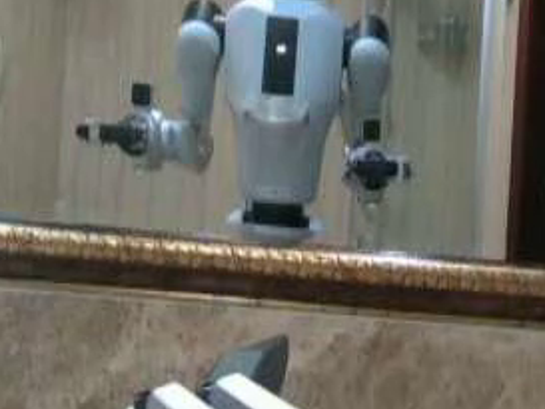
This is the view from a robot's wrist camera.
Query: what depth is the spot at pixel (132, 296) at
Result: 67.1 cm.
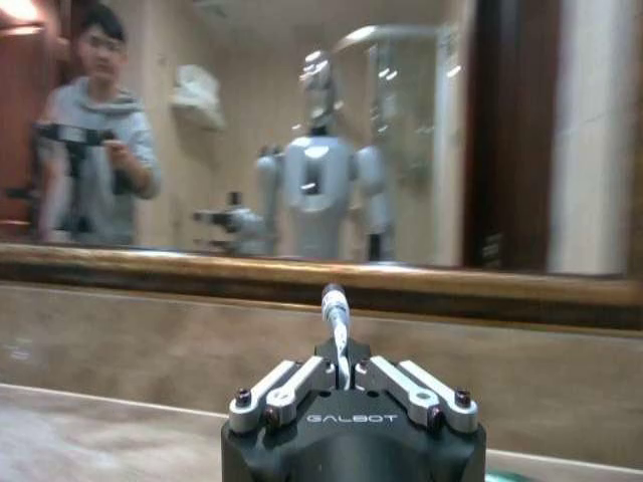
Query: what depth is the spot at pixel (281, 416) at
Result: 12.1 cm.
